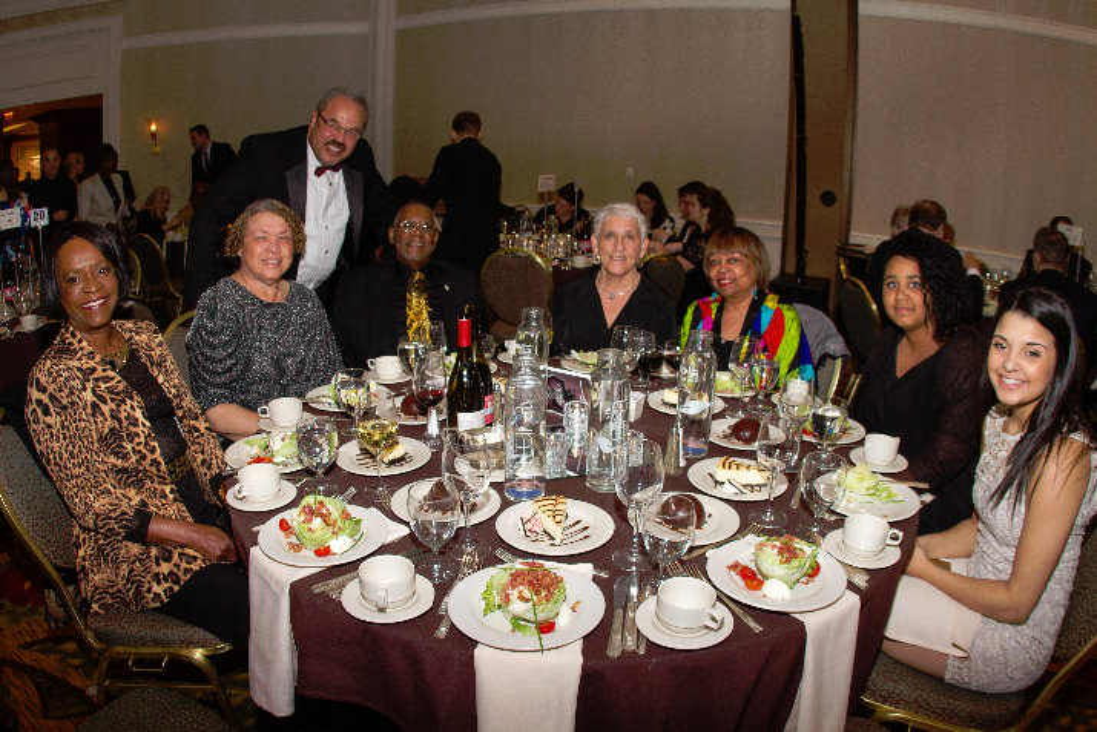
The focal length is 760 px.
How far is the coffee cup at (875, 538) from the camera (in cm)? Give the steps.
Edge pixels: (842, 535), (902, 535)
Real size ≈ 12.7 cm
Apparent size = 902 - 842 = 60 px
Depth = focal length · real size / apparent size = 760 · 12.7 / 60 = 160.9 cm
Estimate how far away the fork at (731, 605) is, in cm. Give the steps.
Edge pixels: (670, 565), (762, 627)
Real size ≈ 22.0 cm
Apparent size = √((762 - 670)² + (627 - 565)²) = 111 px
Depth = focal length · real size / apparent size = 760 · 22.0 / 111 = 150.6 cm
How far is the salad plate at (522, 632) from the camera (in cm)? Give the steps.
Edge pixels: (446, 607), (605, 607)
Real size ≈ 28.9 cm
Apparent size = 605 - 446 = 159 px
Depth = focal length · real size / apparent size = 760 · 28.9 / 159 = 138.1 cm
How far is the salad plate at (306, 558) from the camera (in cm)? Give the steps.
Edge pixels: (257, 541), (388, 533)
Real size ≈ 27.8 cm
Apparent size = √((388 - 257)² + (541 - 533)²) = 131 px
Depth = focal length · real size / apparent size = 760 · 27.8 / 131 = 161.3 cm
